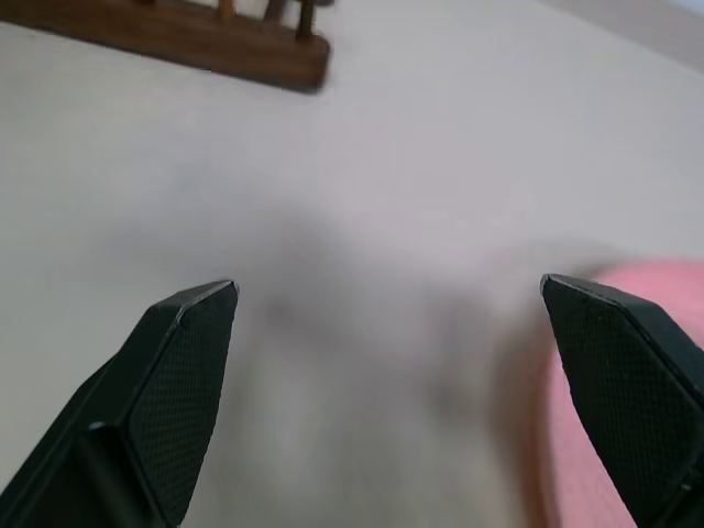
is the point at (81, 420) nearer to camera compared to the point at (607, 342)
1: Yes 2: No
1: Yes

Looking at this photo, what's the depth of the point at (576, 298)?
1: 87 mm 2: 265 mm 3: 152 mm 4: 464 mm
1: 87 mm

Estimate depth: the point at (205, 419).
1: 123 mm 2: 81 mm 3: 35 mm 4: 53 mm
2: 81 mm

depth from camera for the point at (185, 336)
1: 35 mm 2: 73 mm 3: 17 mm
2: 73 mm

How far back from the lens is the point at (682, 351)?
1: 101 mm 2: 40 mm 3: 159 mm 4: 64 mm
4: 64 mm

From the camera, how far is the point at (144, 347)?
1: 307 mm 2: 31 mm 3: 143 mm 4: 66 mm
4: 66 mm

